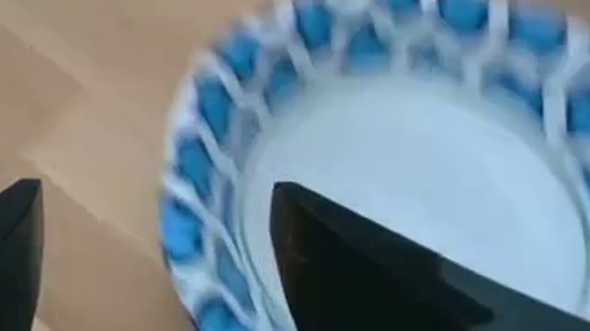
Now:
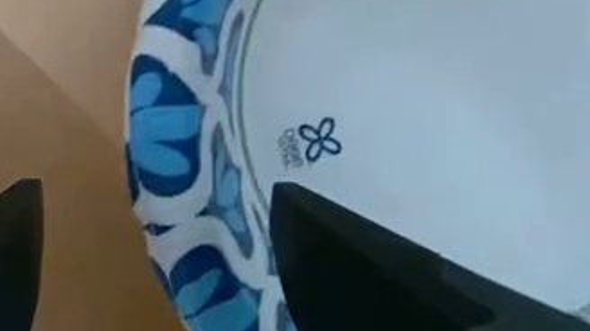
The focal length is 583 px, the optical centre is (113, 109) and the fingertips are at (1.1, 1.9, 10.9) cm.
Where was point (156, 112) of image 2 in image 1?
[172, 216]
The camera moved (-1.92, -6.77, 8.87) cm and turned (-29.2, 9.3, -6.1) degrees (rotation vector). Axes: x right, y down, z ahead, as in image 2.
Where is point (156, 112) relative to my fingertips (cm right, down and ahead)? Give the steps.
Match in image 1: (172, 216)
Lens distortion: small
Corrected for the turn = (172, 216) rotated by (29.2, -9.3, 6.1) degrees = (80, -89)
Shift in y = -89 − 112 = -201 px
Pixels from centre = -89 − 109 = -198 px
Depth = (focal length × move down − pixels from centre × move ahead) / shift = (583 × (-6.77) − (-198) × 8.87) / (-201) = (-3946.91 − (-1756.26)) / (-201) = -2190.65 / (-201) = 10.9 cm
Right of the camera = (x − centre x) × depth / focal length = (156 − 113) × 10.9 / 583 = 0.8 cm
Down from the camera = (y − centre y) × depth / focal length = (112 − 109) × 10.9 / 583 = 0.1 cm
From the fingertips = (right, down, depth) − fingertips = (0.8, 0.1, 10.9) − (1.1, 1.9, 10.9) = (-0.3, -1.8, 0.0) cm
Would closing now pinch that exact spot? maybe
